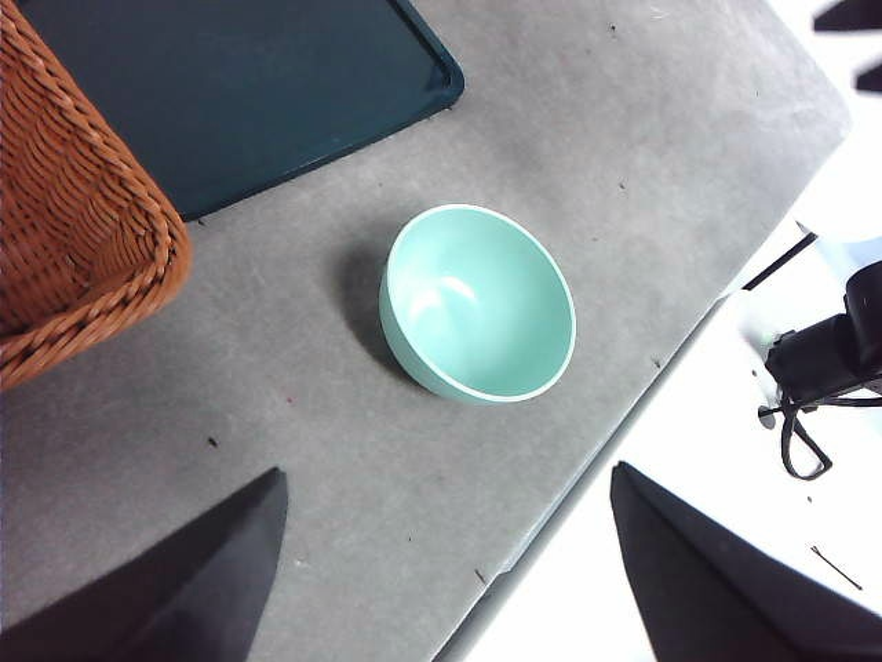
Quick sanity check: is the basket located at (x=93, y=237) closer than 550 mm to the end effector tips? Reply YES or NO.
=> YES
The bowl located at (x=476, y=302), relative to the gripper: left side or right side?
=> Right.
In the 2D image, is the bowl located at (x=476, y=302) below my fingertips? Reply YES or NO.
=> NO.
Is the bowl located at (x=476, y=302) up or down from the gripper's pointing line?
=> Shift down.
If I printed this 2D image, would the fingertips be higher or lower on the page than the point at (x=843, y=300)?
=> The fingertips are lower in the 2D image.
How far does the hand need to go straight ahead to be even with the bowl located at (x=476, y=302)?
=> I'd say 11.2 in.
